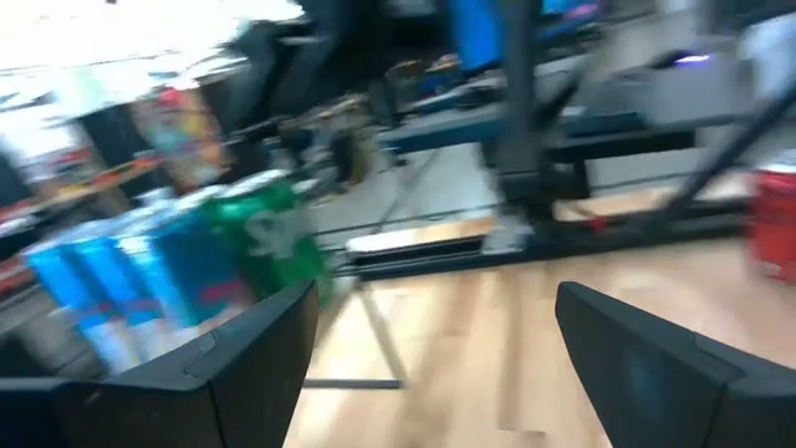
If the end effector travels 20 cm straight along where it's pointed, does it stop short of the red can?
Yep
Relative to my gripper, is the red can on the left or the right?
right
